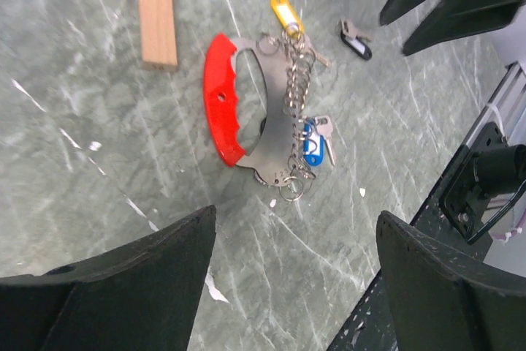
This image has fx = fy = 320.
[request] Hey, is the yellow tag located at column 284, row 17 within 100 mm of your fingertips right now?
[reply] no
